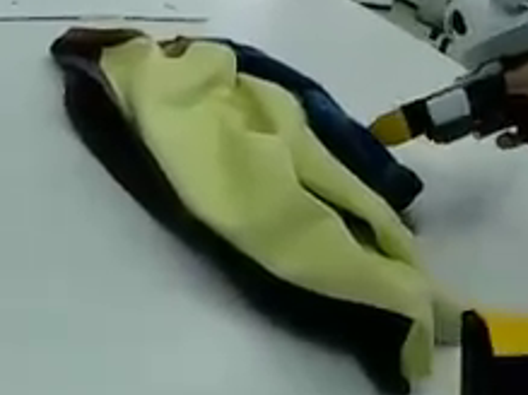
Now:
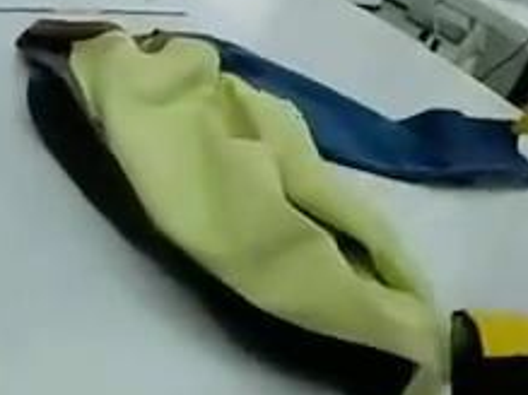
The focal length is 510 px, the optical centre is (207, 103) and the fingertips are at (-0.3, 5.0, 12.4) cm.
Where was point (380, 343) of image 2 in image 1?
[381, 303]
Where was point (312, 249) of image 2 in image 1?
[322, 227]
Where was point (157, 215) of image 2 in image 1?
[187, 202]
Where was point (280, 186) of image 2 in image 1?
[294, 173]
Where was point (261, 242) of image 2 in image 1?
[278, 222]
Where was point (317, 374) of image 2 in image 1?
[329, 337]
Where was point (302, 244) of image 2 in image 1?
[314, 223]
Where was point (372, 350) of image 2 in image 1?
[375, 309]
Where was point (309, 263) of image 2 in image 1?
[320, 239]
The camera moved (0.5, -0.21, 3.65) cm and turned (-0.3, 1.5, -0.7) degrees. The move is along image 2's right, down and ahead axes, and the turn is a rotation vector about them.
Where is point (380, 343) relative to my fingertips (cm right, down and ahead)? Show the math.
In image 1: (381, 303)
Lens distortion: too large to triangulate
Estimated depth: about 18.1 cm
Right of the camera: about 7.0 cm
Down from the camera: about 9.7 cm
From the fingertips = (right, down, depth) - fingertips = (7.0, 9.7, 18.1) - (-0.3, 5.0, 12.4) = (7.3, 4.7, 5.7) cm
Between the fingers? no
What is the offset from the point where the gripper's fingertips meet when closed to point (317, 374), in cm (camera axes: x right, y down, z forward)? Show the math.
In image 1: (329, 337)
Lens distortion: too large to triangulate
Estimated depth: about 20.6 cm
Right of the camera: about 5.0 cm
Down from the camera: about 12.4 cm
From the fingertips = (right, down, depth) - fingertips = (5.0, 12.4, 20.6) - (-0.3, 5.0, 12.4) = (5.3, 7.4, 8.2) cm
Between the fingers? no
